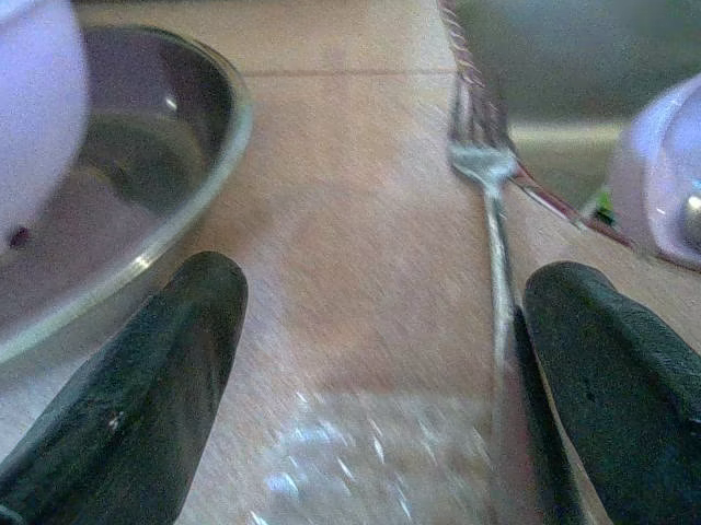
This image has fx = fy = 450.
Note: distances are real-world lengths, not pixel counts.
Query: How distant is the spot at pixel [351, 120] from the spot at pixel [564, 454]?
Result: approx. 15.0 centimeters
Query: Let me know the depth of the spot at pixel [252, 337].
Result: approx. 12.1 centimeters
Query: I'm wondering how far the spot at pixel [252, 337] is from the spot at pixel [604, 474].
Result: approx. 8.6 centimeters
